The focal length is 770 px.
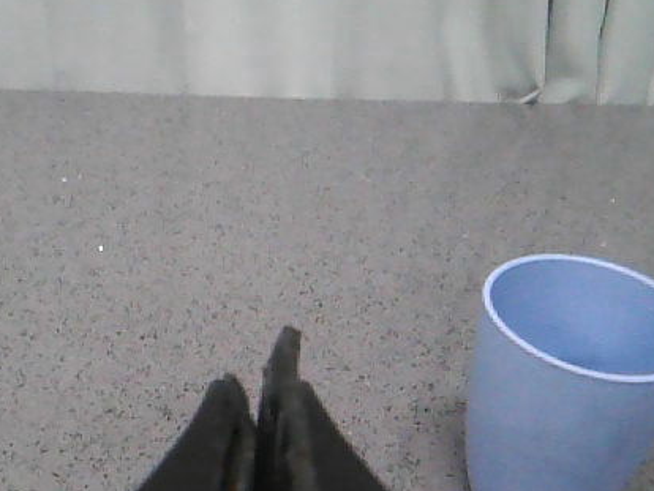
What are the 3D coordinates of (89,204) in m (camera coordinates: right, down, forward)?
(-0.171, -0.030, 0.547)

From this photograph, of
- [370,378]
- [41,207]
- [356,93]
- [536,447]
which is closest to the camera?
[536,447]

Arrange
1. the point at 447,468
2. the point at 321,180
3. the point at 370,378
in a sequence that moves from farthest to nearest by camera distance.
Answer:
the point at 321,180
the point at 370,378
the point at 447,468

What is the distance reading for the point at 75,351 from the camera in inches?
16.25

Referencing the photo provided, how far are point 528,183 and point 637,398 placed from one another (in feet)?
1.223

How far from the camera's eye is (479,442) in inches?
12.87

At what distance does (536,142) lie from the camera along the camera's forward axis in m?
0.699

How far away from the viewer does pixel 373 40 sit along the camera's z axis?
735mm

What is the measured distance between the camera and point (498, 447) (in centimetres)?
31.5

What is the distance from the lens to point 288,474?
0.088m

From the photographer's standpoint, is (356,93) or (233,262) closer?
(233,262)

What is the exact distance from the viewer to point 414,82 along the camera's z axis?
0.763 m

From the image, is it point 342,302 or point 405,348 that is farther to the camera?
point 342,302

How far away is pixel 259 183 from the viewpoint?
0.593 metres

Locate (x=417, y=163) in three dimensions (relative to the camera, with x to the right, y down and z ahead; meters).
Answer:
(0.074, -0.067, 0.646)

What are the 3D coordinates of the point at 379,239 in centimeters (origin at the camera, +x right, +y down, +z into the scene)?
(3.6, -0.4, 53.7)

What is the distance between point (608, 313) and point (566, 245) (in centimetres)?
22.2

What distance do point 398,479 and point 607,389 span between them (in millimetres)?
124

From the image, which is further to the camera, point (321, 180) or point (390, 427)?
point (321, 180)

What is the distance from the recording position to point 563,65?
766 mm

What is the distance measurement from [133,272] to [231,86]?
0.316 metres

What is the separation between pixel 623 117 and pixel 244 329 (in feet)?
1.605

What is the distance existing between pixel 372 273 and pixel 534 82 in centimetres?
36.4
